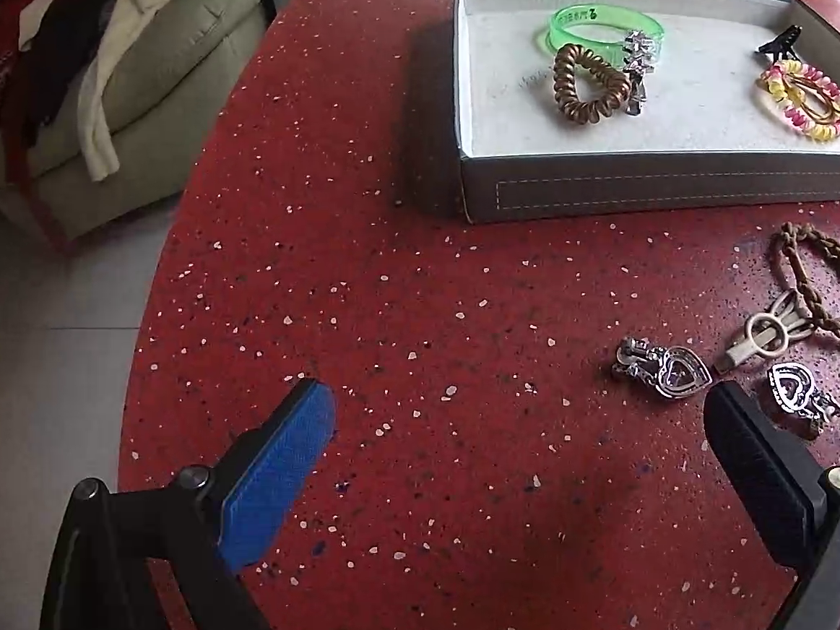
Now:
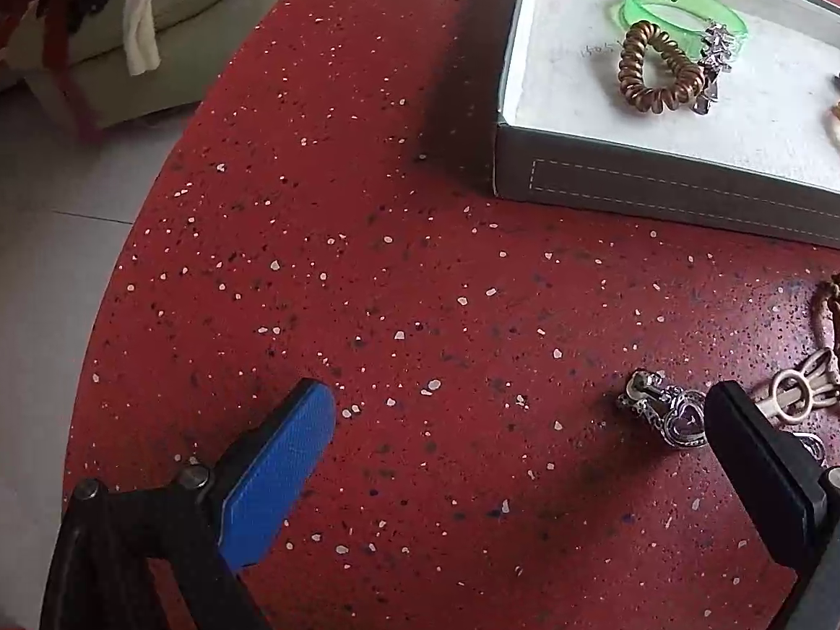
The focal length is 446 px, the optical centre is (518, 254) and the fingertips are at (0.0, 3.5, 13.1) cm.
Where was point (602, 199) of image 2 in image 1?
[562, 205]
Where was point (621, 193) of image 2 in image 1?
[577, 197]
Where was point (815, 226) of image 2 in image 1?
[757, 187]
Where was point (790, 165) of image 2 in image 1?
[725, 140]
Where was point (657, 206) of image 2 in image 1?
[611, 201]
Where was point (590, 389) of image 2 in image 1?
[586, 365]
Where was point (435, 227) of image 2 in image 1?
[423, 260]
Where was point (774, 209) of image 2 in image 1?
[718, 181]
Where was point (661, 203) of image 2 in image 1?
[613, 198]
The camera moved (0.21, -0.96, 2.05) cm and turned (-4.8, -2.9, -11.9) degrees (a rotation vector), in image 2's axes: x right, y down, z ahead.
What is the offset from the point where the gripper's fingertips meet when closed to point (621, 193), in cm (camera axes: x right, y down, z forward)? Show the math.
Match in image 1: (577, 197)
Lens distortion: small
Without the rotation = (577, 197) rotated by (4.8, 2.9, 11.9) degrees = (616, 174)
Disparity in y = 174 − 193 = -19 px
Pixels from centre = 174 − 254 = -80 px
Depth = (focal length × move down − pixels from centre × move ahead) ÷ disparity = (446 × (-0.96) − (-80) × 2.05) ÷ (-19) = (-428.16 − (-164)) ÷ (-19) = -264.16 ÷ (-19) = 13.9 cm
Right of the camera = (x − centre x) × depth ÷ focal length = (621 − 518) × 13.9 ÷ 446 = 3.2 cm
Down from the camera = (y − centre y) × depth ÷ focal length = (193 − 254) × 13.9 ÷ 446 = -1.9 cm
From the fingertips = (right, down, depth) − fingertips = (3.2, -1.9, 13.9) − (0.0, 3.5, 13.1) = (3.2, -5.4, 0.8) cm
Between the fingers? no
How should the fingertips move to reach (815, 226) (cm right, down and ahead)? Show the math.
Match in image 1: (757, 187)
Lens distortion: too large to triangulate
Depth by eye ≈ 14.4 cm
Right of the camera ≈ 11.4 cm
Down from the camera ≈ -1.1 cm
From the fingertips = (right, down, depth) − fingertips = (11.4, -1.1, 14.4) − (0.0, 3.5, 13.1) = (11.4, -4.6, 1.3) cm
Between the fingers? no
